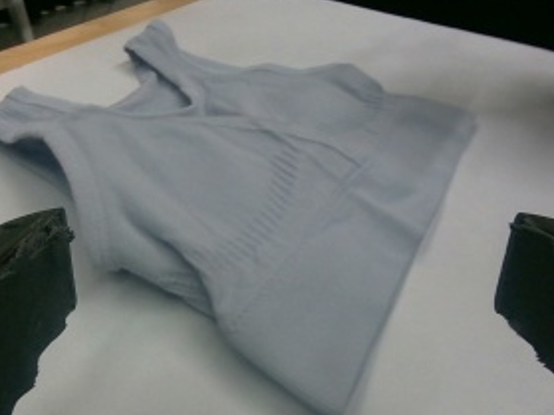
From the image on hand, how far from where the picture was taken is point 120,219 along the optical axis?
0.21 m

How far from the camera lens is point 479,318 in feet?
0.76

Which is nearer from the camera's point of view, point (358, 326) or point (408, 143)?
point (358, 326)

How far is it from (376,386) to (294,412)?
4.0 cm

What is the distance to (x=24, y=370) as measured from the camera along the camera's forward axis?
2.76 inches

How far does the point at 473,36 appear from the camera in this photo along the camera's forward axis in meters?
0.56

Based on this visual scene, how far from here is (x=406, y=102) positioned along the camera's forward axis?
0.40m

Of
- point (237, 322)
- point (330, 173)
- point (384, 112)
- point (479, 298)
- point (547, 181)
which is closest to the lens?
point (237, 322)

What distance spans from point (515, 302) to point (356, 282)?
0.15 meters

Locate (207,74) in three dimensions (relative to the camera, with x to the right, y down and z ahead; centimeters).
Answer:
(-6.6, -12.5, 40.1)

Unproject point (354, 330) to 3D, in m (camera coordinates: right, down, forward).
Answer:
(0.038, 0.061, 0.216)

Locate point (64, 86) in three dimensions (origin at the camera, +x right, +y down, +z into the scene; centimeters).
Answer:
(-19.8, -11.3, 38.5)

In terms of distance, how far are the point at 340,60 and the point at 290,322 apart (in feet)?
1.14

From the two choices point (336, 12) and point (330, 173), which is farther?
point (336, 12)

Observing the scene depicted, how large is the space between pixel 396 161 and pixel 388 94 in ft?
0.38

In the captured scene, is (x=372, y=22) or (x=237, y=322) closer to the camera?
(x=237, y=322)

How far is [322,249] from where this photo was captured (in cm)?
25.3

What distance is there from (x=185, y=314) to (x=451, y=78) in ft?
1.25

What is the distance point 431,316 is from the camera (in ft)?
0.76

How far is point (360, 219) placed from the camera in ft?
0.90

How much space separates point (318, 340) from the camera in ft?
0.68

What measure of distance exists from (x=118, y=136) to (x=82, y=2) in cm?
227.7

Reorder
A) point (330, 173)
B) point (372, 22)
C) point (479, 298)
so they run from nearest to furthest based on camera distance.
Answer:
point (479, 298) → point (330, 173) → point (372, 22)
